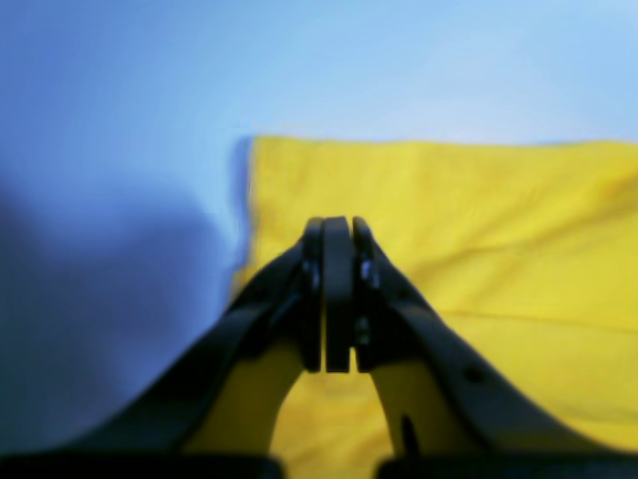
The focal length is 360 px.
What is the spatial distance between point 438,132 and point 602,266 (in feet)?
0.355

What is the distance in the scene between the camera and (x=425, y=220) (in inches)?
7.60

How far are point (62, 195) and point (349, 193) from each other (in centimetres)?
17.7

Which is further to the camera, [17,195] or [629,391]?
[17,195]

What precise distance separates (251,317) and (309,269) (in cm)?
2.3

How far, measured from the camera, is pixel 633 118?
7.20 inches

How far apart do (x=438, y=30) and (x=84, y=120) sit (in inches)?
8.71

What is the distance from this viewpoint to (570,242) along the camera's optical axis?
0.589 feet

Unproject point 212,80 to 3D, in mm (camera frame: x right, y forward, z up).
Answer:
(-66, 228, 99)

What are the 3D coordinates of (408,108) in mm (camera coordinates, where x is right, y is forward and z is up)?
(51, 206, 75)

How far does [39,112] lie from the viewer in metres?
0.231

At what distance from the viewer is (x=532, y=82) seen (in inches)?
7.68

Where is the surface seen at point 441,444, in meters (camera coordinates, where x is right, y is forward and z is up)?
(0.021, 0.061, -0.035)

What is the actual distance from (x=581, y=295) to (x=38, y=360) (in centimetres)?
30.7

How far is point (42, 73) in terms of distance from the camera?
233 millimetres

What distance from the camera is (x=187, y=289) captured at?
212 millimetres

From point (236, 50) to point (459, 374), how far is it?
0.232 metres

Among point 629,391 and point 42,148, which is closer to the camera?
point 629,391

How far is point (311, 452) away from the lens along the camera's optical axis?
0.189m

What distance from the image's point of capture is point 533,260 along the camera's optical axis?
18.3 centimetres
